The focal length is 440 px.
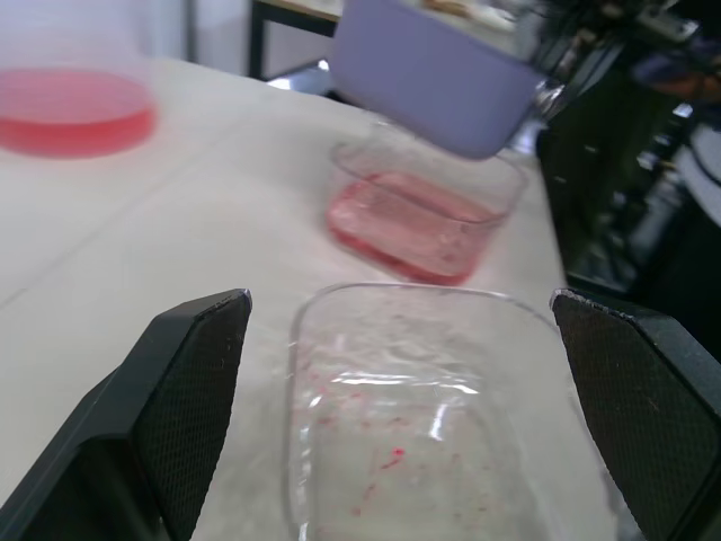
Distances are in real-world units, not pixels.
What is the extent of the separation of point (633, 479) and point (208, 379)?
7.2 cm

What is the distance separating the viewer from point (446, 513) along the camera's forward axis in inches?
9.08

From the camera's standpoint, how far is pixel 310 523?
21.0 centimetres

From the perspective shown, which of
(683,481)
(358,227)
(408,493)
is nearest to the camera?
(683,481)

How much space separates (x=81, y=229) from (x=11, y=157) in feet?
0.46

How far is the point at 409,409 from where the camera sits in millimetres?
274

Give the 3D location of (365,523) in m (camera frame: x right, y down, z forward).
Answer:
(0.001, 0.125, 0.218)

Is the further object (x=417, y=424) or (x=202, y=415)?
(x=417, y=424)

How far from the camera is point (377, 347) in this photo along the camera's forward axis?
0.30 metres

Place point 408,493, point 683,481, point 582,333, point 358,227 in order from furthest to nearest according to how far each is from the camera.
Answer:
point 358,227 → point 408,493 → point 582,333 → point 683,481

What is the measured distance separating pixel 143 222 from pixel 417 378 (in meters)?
0.26

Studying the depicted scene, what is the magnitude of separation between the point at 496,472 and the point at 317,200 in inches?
11.43

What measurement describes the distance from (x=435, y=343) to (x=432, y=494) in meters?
0.11

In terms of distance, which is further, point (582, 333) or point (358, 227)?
point (358, 227)

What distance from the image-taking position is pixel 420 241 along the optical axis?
35.0 centimetres

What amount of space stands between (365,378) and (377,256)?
126 millimetres

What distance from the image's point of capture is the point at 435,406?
0.28m

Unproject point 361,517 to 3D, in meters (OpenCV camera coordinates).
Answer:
(-0.002, 0.124, 0.220)

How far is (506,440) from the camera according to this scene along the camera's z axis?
0.27m

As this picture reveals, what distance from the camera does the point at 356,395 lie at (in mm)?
274

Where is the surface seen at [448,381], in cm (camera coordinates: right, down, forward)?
(5.7, 7.5, 29.7)

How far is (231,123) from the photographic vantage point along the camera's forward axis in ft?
1.77

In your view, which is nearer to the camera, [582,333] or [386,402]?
[582,333]
